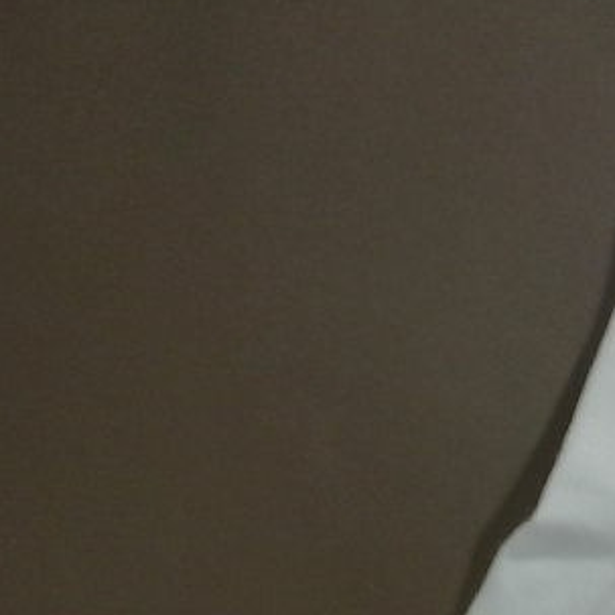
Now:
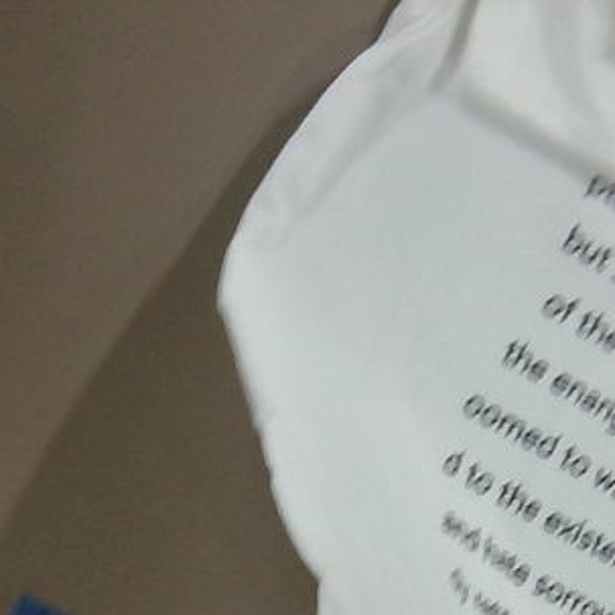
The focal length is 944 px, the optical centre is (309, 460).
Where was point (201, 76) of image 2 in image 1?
out of view
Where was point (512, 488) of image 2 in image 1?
out of view
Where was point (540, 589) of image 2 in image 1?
out of view
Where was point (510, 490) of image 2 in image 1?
out of view
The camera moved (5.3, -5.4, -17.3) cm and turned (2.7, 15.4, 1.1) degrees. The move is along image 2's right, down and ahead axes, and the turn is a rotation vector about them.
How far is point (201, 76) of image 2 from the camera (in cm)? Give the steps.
Match in image 1: out of view, so can't triangulate
Estimated depth ≈ 32.7 cm
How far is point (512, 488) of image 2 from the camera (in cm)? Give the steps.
Match in image 1: out of view, so can't triangulate
Estimated depth ≈ 34.7 cm
